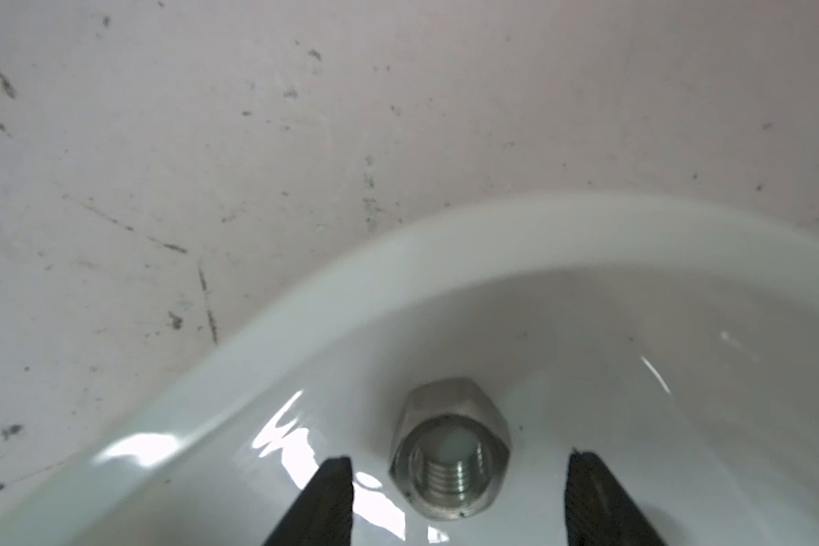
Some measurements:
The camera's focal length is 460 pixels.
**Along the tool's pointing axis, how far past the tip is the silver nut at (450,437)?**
0.005 m forward.

